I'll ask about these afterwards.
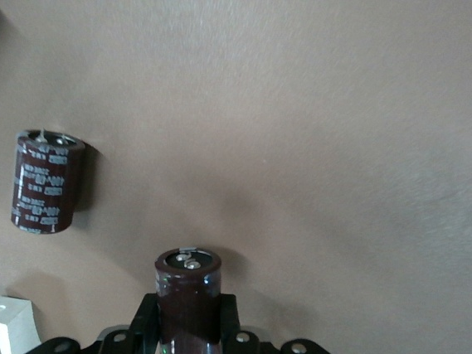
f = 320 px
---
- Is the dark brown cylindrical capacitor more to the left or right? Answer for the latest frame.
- Left
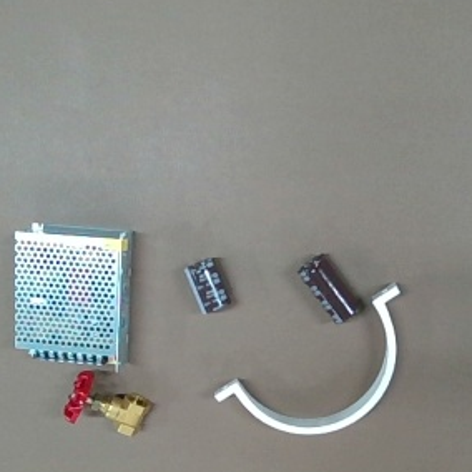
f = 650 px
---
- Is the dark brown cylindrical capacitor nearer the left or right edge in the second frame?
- Right
